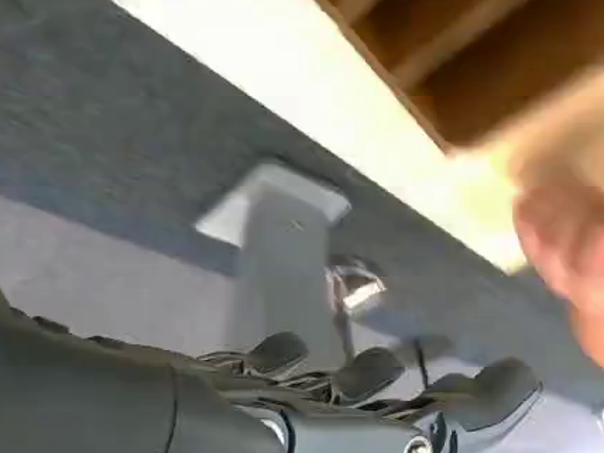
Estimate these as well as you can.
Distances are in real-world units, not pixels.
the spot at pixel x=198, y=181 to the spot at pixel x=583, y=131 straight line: 1.25 m.
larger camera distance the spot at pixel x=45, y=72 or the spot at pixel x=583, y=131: The spot at pixel x=45, y=72.
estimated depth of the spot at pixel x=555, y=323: 2.42 m.
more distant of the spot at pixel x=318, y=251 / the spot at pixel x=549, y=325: The spot at pixel x=549, y=325.
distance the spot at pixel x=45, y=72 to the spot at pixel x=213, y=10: 1.06 m.
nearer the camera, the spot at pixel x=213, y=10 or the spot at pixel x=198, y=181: The spot at pixel x=213, y=10.
